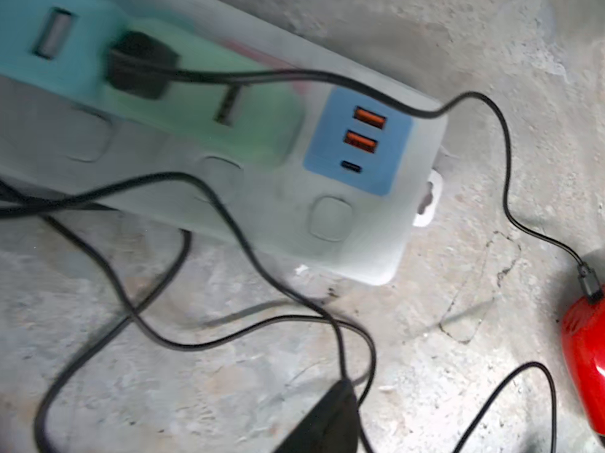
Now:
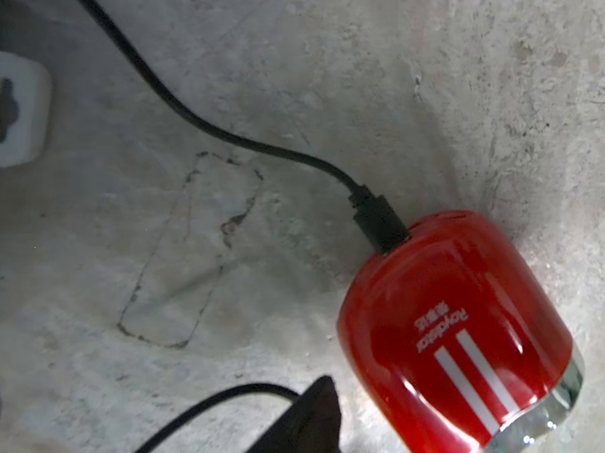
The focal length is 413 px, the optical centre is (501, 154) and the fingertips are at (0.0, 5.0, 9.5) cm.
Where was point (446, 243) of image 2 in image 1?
out of view
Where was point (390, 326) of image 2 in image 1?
[602, 341]
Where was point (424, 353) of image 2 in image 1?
out of view
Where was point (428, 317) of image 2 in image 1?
out of view
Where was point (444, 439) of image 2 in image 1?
out of view
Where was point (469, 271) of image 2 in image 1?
out of view
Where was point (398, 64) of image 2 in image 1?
[592, 196]
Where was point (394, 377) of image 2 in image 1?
[598, 373]
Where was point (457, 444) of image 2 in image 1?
out of view
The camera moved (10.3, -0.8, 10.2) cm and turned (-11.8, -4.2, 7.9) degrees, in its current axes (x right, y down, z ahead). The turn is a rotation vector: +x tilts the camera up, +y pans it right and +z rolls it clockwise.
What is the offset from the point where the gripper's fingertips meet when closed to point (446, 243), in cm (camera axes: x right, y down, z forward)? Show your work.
Same point in image 1: out of view, so can't triangulate
Depth ~ 11.4 cm
Right of the camera ~ -1.5 cm
Down from the camera ~ 2.3 cm
From the fingertips = (right, down, depth) - fingertips = (-1.5, 2.3, 11.4) - (0.0, 5.0, 9.5) = (-1.5, -2.7, 1.9) cm
Is that point where the fingertips would close? no
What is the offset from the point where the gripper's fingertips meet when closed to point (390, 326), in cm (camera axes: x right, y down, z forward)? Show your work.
Same point in image 1: (602, 341)
Lens distortion: small
Without the rotation = (602, 341) rotated by (11.8, 4.2, -7.9) degrees = (645, 233)
Shift in x = 645 - 390 = 255 px
Pixels from centre = 645 - 501 = 144 px
Depth = (focal length * move right - pixels from centre * move ahead) / shift = (413 * 10.3 - 144 * 10.2) / 255 = (4253.9 - 1468.8) / 255 = 2785.1 / 255 = 10.9 cm
Right of the camera ~ -2.9 cm
Down from the camera ~ 4.2 cm
From the fingertips = (right, down, depth) - fingertips = (-2.9, 4.2, 10.9) - (0.0, 5.0, 9.5) = (-2.9, -0.8, 1.4) cm
Is that point where the fingertips would close? no
